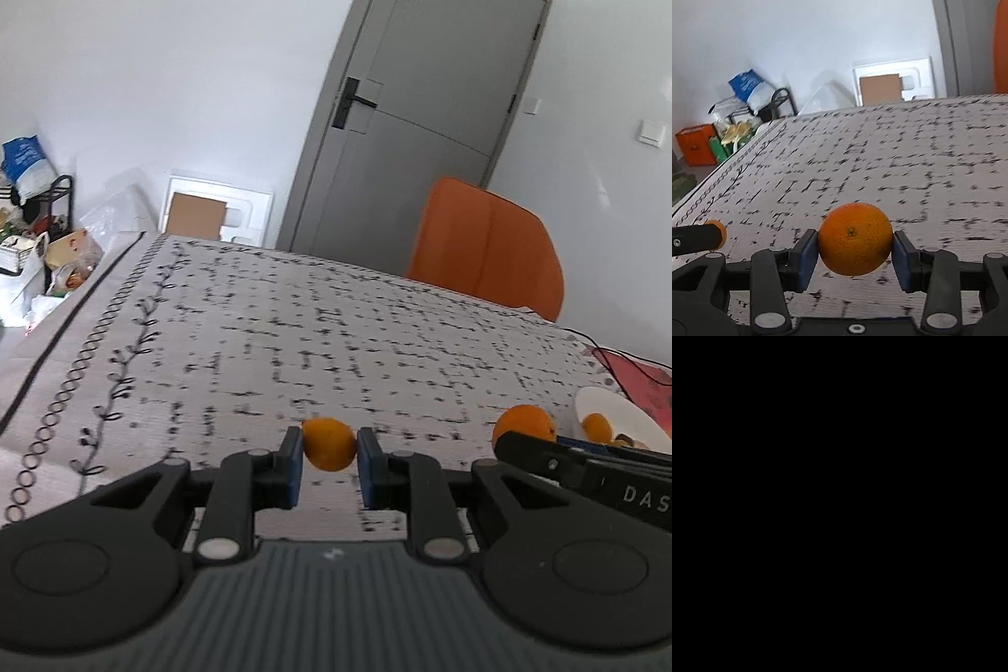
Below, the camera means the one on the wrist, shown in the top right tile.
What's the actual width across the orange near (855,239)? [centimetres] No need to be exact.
3
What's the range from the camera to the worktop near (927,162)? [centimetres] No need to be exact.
31
